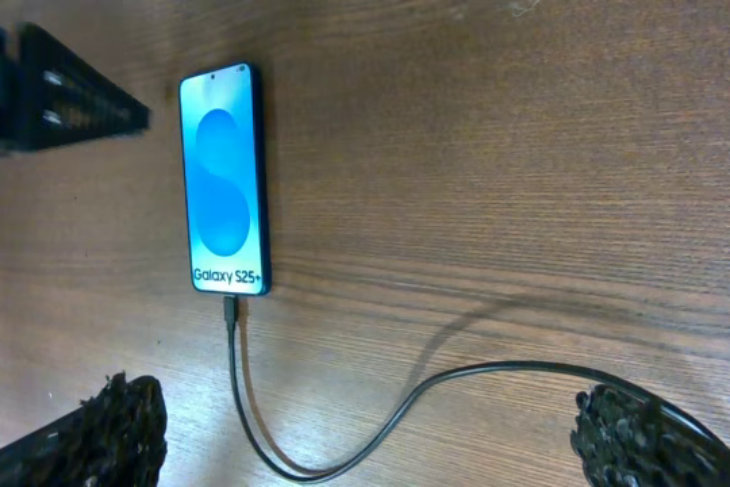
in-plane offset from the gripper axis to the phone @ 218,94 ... Left by 4.4 inches, up by 1.5 inches
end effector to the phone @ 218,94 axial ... 9.7 inches
